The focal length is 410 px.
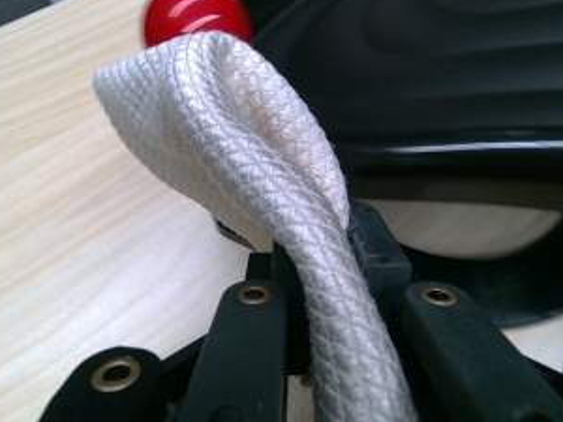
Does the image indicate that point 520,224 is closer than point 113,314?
No

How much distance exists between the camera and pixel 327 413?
66mm

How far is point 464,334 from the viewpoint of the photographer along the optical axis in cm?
6.2

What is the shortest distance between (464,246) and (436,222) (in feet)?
0.07

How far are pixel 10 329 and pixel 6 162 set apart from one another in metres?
0.11

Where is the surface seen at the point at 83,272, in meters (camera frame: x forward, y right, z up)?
(0.233, -0.113, -0.035)

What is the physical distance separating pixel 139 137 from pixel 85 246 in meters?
0.16

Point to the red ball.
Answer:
(196, 10)

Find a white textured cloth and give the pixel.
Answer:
(265, 147)

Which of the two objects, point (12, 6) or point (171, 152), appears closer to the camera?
point (171, 152)

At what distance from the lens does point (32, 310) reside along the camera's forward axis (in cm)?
22.4

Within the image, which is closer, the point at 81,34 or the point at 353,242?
the point at 353,242

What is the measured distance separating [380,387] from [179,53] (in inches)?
2.97

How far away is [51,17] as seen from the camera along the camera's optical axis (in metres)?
0.32

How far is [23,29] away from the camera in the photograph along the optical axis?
0.31m

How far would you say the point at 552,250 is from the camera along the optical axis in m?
0.24

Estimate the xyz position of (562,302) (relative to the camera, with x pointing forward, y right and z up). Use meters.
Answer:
(0.225, 0.158, -0.052)

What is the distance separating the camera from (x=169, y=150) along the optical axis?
0.10m

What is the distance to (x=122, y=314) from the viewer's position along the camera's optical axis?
224 mm
